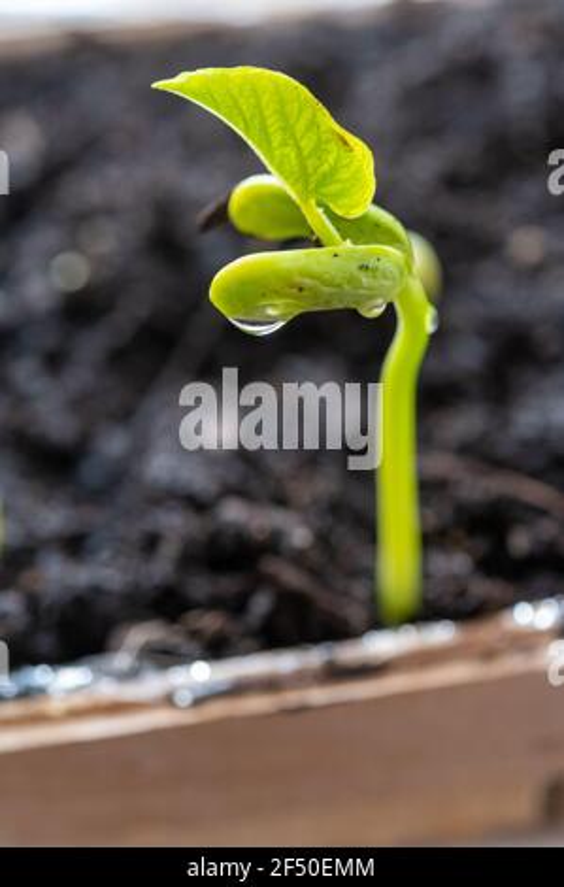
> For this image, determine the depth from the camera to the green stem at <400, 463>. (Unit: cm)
27.0cm
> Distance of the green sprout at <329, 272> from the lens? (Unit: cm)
22.3cm
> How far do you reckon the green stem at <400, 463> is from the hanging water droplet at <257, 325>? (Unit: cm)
4.3cm
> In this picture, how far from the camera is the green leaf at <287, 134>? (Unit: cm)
22.7cm
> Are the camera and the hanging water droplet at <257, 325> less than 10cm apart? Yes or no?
no
